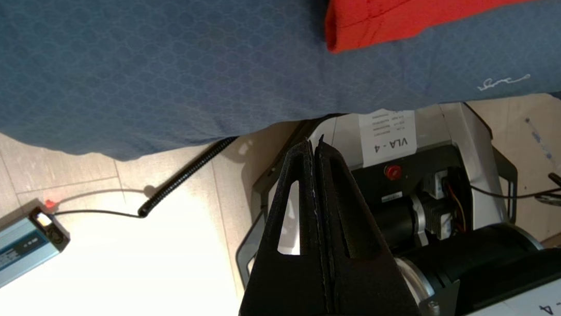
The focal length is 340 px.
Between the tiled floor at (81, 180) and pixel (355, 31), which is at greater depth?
the tiled floor at (81, 180)

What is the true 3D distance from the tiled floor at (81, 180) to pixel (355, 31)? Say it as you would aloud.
seventy-one centimetres

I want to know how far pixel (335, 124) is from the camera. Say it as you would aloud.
fifty-four centimetres

